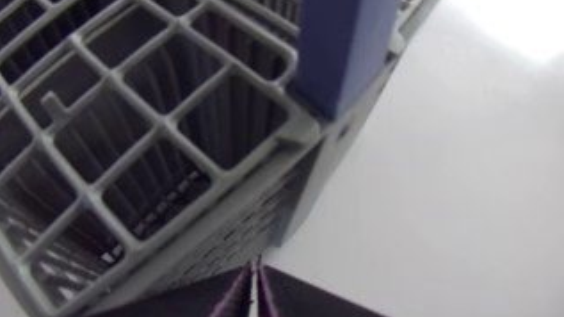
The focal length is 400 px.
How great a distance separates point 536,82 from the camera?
9.85 inches

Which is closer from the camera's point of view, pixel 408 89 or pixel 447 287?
pixel 447 287

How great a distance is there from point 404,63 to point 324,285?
0.476 ft

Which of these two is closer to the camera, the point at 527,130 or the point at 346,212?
the point at 346,212

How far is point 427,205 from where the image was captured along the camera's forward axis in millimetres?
202

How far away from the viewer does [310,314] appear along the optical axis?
0.065m

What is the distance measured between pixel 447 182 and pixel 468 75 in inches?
3.26

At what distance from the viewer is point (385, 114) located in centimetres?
22.3

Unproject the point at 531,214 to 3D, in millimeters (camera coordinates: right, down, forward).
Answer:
(148, 32, 205)

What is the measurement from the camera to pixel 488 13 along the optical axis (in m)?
0.275

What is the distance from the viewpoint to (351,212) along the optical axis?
0.197m

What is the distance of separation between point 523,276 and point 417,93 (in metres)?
0.125

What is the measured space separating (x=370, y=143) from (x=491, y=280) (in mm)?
100

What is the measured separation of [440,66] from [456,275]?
5.20 inches

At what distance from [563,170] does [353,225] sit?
6.15 inches

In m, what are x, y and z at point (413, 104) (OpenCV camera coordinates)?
(0.078, -0.032, 0.229)

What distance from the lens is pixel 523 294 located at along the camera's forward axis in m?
0.184

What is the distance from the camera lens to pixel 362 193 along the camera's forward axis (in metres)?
0.202

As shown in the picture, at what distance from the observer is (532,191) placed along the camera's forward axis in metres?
0.212

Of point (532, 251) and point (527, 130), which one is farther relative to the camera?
point (527, 130)

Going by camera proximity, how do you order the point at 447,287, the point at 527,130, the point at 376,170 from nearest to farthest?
the point at 447,287 < the point at 376,170 < the point at 527,130

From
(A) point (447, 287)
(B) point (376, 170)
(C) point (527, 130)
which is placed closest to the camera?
(A) point (447, 287)

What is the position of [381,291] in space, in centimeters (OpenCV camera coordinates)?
(4.8, 6.3, 18.1)
